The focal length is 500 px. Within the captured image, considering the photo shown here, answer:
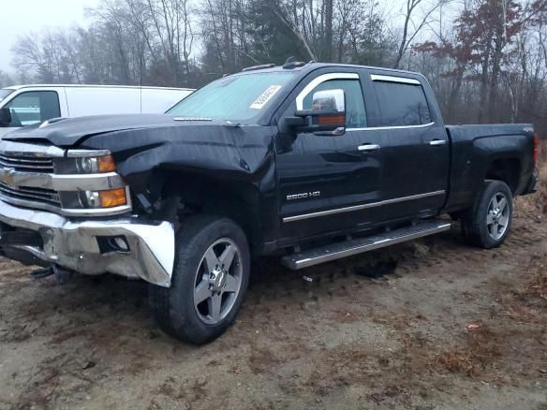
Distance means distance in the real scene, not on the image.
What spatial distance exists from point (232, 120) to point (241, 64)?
20995 mm

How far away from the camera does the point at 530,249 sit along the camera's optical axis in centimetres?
589

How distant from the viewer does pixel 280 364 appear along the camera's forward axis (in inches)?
123

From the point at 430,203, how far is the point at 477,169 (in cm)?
84

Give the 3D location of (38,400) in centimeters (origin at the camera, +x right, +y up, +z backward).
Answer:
(-127, -105, -270)

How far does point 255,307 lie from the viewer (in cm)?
399

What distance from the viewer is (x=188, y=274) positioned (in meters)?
3.08

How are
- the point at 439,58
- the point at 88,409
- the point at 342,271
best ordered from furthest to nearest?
the point at 439,58
the point at 342,271
the point at 88,409

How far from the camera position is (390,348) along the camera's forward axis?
335 centimetres

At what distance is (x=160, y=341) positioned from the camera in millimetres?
3370

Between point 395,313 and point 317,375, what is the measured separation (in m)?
1.22

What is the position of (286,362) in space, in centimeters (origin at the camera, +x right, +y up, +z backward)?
(8, -100, -315)

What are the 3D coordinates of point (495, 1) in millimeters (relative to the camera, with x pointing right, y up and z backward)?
(8326, 7655, -18701)

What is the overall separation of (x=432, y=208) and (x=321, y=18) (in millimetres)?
17103

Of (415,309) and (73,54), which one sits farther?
(73,54)

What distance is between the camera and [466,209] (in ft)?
18.8

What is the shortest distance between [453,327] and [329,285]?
3.88 feet

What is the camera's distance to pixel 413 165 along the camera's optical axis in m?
4.74

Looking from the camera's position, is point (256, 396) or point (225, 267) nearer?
point (256, 396)

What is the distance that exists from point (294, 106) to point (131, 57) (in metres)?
30.3

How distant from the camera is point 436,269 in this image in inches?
203

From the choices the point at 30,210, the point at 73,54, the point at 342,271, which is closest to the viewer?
the point at 30,210

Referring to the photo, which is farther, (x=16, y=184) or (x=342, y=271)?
(x=342, y=271)
